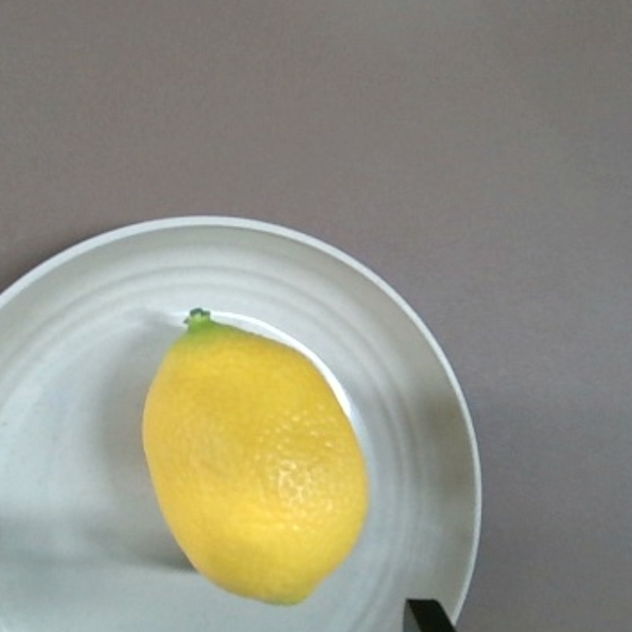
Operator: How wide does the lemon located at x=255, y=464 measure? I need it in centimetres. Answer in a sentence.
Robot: Edge to edge, the lemon located at x=255, y=464 spans 6.9 cm.
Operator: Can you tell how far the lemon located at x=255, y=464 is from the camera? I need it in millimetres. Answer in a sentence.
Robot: Seen from the camera, the lemon located at x=255, y=464 lies at a depth of 183 mm.
